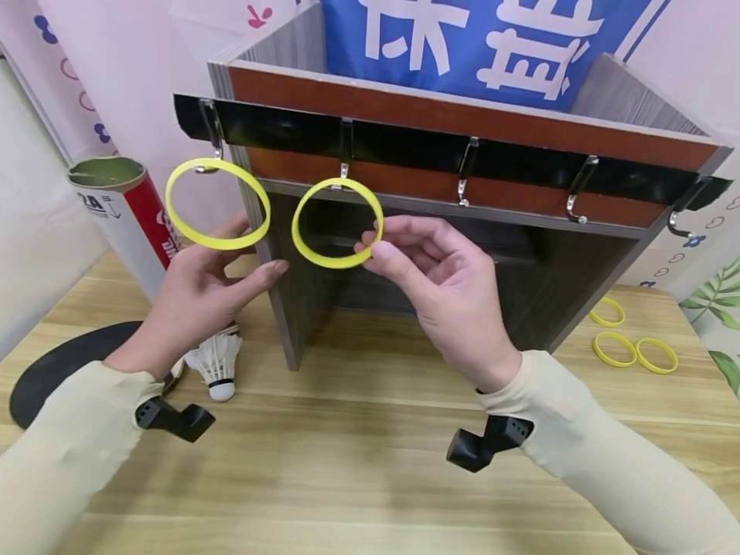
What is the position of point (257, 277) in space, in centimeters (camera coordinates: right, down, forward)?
(-9.2, 0.0, 32.7)

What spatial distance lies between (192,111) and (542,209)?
0.238m

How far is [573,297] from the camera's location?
0.369 m

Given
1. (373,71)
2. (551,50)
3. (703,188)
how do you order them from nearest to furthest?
(703,188) < (551,50) < (373,71)

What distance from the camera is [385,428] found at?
458mm

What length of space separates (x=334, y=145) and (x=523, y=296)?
1.236ft

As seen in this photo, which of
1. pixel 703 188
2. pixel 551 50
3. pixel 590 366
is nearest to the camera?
pixel 703 188

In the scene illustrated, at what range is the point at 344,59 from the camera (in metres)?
0.435

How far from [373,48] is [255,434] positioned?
1.664 ft

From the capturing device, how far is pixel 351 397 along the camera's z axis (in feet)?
1.587

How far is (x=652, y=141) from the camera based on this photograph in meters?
0.211

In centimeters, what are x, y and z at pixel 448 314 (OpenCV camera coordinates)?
(5.1, 2.6, 23.4)

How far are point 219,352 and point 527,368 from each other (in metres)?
0.369

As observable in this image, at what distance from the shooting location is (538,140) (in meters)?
0.221

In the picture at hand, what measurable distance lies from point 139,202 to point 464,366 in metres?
0.402

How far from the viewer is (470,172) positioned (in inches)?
9.60

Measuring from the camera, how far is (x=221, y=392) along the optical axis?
0.472 m

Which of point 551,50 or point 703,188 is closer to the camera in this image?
point 703,188

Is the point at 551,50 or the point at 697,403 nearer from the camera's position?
the point at 551,50

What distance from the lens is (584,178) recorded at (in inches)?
9.13

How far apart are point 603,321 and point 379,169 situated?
535 mm

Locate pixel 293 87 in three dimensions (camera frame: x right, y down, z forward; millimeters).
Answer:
(-42, -118, 217)

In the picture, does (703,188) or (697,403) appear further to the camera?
(697,403)
